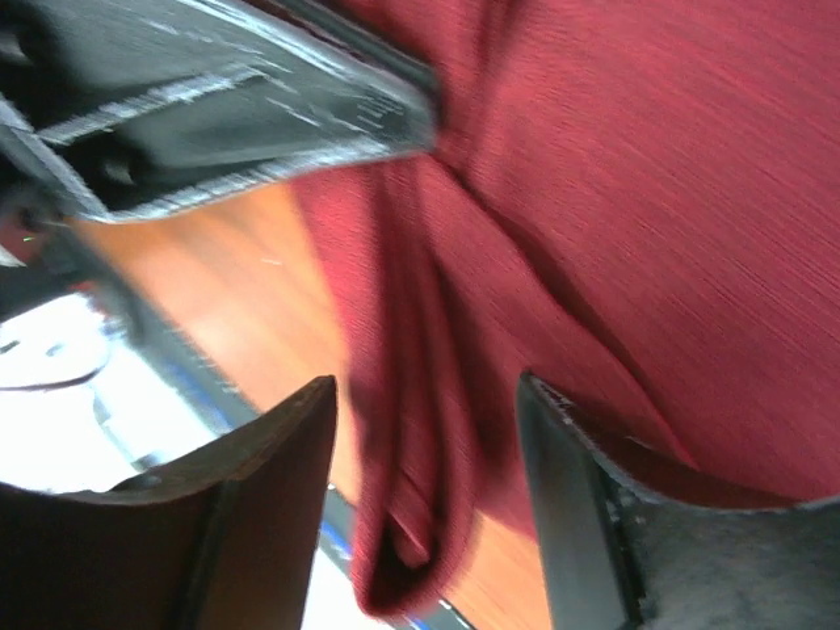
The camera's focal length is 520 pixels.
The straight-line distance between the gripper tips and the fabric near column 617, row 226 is 7 centimetres.
